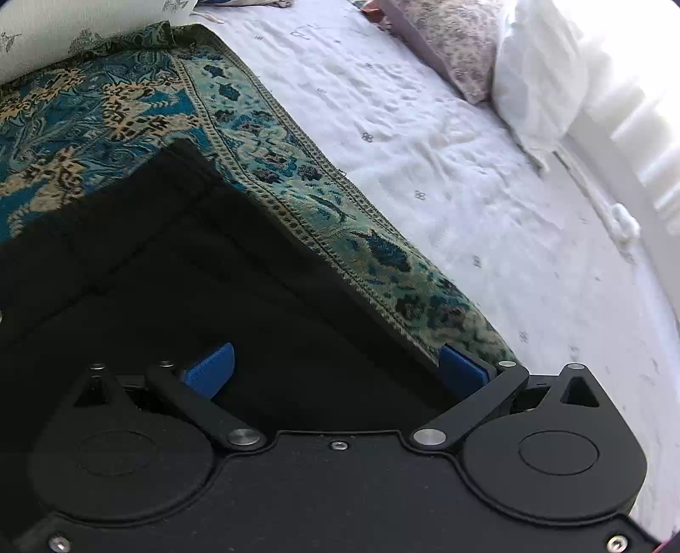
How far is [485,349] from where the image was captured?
0.207 metres

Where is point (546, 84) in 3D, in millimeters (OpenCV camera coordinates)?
(396, -350, 431)

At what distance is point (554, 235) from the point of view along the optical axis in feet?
1.277

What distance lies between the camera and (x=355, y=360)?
0.175 meters

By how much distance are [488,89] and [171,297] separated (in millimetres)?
673

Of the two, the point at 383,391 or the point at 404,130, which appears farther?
the point at 404,130

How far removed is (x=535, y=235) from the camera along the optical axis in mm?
358

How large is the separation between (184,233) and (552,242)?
1.454 feet

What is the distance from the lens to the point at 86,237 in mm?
134

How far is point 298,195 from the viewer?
21.1 centimetres

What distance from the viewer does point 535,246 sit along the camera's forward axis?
34.4cm

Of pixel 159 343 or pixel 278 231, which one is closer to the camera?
pixel 159 343

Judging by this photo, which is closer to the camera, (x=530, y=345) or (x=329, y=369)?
(x=329, y=369)

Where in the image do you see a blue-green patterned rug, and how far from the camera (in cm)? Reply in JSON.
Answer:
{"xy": [106, 106], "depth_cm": 19.5}

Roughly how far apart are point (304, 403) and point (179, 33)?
0.406 meters

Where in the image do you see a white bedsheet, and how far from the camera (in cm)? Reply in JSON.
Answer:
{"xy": [425, 149], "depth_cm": 33.6}

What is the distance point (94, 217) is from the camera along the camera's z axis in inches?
5.51

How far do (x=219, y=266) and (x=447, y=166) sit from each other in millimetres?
282

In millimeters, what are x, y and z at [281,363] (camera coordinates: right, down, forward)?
(-30, 50, 159)
